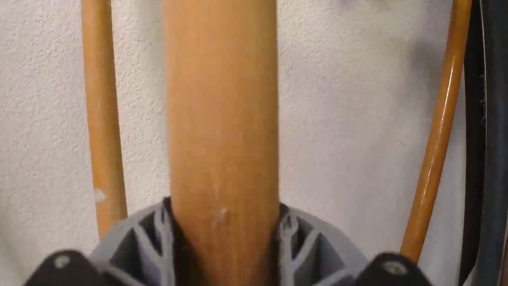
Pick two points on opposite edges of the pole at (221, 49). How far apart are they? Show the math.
Actual span ≈ 3.4 cm
Edges: (166, 51), (277, 48)
Span in pixels = √((277 - 166)² + (51 - 48)²) = 111 px
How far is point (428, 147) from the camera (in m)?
0.356
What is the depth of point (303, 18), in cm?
39.0
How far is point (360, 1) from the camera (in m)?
0.407
